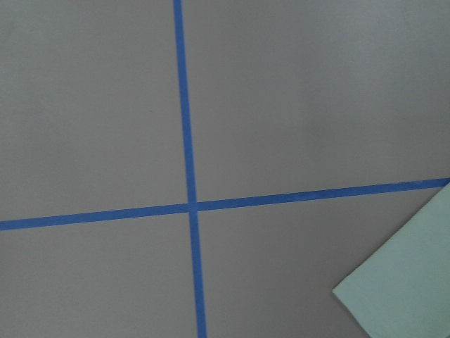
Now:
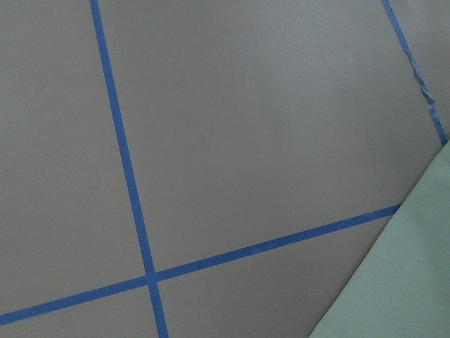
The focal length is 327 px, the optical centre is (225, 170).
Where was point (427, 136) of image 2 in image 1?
out of view
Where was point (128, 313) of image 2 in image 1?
[167, 235]
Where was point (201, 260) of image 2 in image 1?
[242, 198]
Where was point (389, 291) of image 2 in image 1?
[423, 260]
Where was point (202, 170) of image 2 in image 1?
[256, 111]
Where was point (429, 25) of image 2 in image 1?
out of view
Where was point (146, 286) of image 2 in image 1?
[187, 213]
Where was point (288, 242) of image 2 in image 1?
[331, 196]
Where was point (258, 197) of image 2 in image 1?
[308, 146]
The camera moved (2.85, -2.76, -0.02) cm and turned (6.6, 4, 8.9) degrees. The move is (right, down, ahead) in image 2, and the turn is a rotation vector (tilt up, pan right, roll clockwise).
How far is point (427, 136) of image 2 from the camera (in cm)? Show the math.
Match in image 1: out of view, so can't triangulate
Depth ≈ 42.5 cm
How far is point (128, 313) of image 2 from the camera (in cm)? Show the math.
Match in image 1: (167, 235)
Lens distortion: small
With the camera's turn undone = (167, 235) rotated by (-6.6, -4, -8.9) degrees = (155, 287)
Parallax in x = 155 − 128 = 27 px
Pixels from centre = 155 − 225 = -70 px
Depth = (focal length × move right − pixels from centre × move ahead) ÷ parallax = (327 × 2.85 − (-70) × (-0.02)) ÷ 27 = (931.95 − 1.4) ÷ 27 = 930.55 ÷ 27 = 34.5 cm
